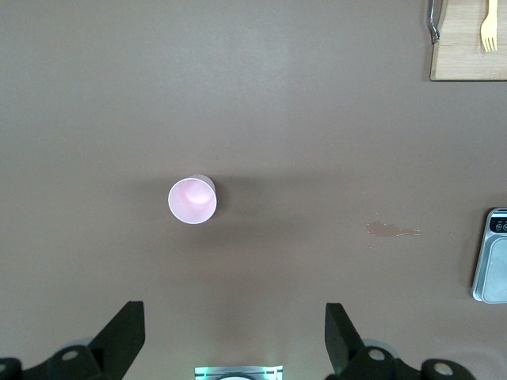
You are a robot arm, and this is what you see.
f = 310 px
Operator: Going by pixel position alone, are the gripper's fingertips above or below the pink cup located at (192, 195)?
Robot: below
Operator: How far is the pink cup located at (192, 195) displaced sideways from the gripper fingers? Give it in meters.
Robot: left 0.106
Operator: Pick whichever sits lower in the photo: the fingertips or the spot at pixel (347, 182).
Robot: the fingertips
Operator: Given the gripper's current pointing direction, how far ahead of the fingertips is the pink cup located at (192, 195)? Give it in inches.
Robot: 15.9
